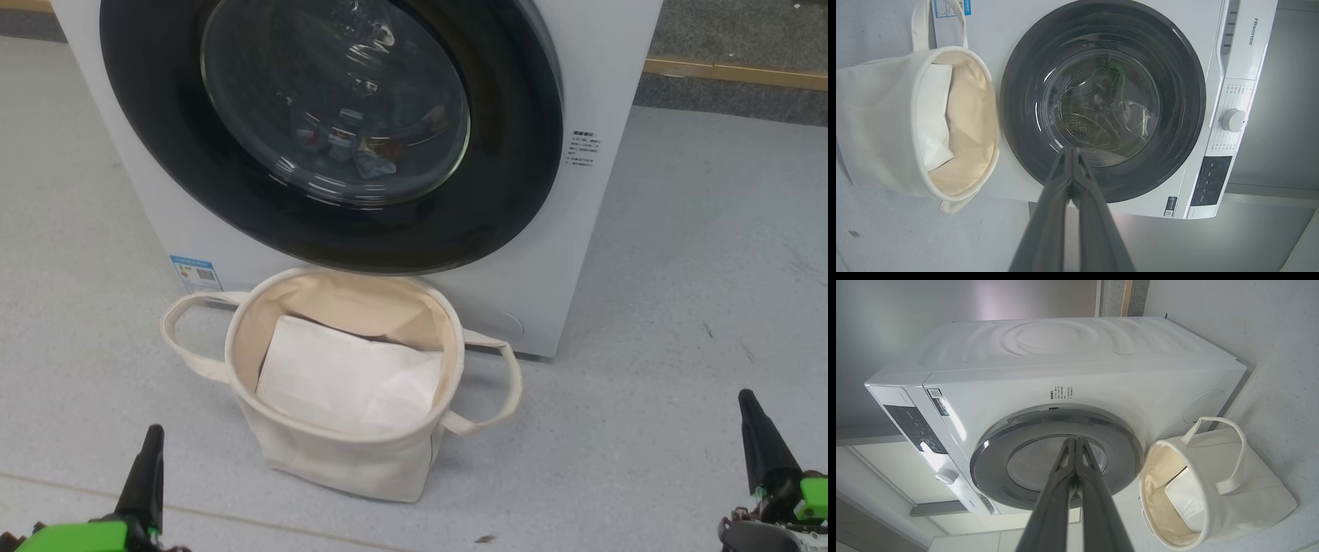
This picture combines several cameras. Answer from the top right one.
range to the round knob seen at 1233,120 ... 43.6 cm
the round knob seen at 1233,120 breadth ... 5.3 cm
